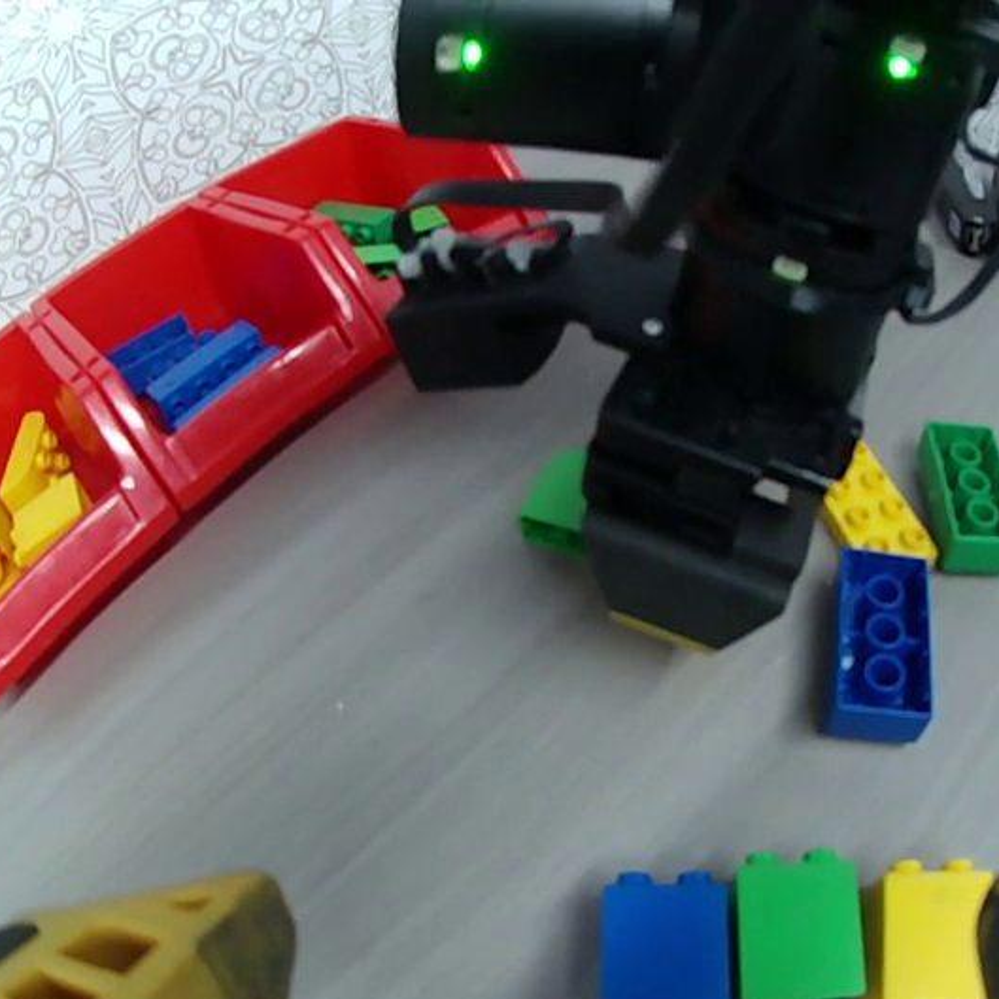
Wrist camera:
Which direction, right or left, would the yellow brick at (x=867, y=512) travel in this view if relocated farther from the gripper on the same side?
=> Right
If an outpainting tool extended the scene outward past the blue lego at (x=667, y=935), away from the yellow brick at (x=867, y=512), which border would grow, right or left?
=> Left
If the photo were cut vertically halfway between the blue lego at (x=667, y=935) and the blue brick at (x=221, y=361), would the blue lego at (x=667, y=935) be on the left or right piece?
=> Right
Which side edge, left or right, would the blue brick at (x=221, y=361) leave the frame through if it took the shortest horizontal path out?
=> Left
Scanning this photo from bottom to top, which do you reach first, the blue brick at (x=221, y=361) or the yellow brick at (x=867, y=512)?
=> The yellow brick
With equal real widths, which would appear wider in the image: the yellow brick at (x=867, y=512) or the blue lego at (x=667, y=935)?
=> The blue lego
